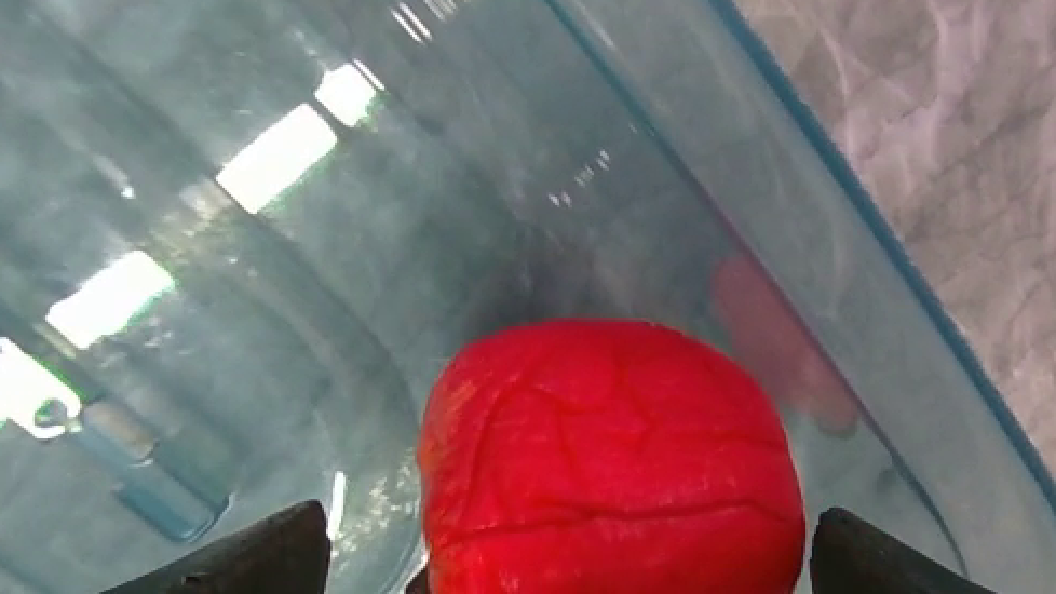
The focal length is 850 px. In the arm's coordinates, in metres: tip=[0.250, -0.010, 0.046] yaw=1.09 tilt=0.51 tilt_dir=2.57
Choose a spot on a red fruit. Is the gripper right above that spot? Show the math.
Red fruit: at (616, 525)
Where the gripper would land: (563, 530)
Error right in the picture ~ 0.007 m
Error up in the picture ~ 0.014 m
Picture right, in the arm's axes = (cos(yaw), sin(yaw)) = (cos(1.09), sin(1.09)) = (0.462, 0.887)
Picture up, in the arm's axes = (-sin(yaw), cos(yaw)) = (-0.887, 0.462)
Move = error right * picture right + error up * picture up = 0.007 * (0.462, 0.887) + 0.014 * (-0.887, 0.462) = (-0.009, 0.013) m
Goal = tip + move = (0.250, -0.010) + (-0.009, 0.013) = (0.241, 0.003) m
Length of the move = sqrt((-0.009)**2 + 0.013**2) = 0.016 m
Lined up (within 0.02 m)? 0.016 < 0.02, so yes
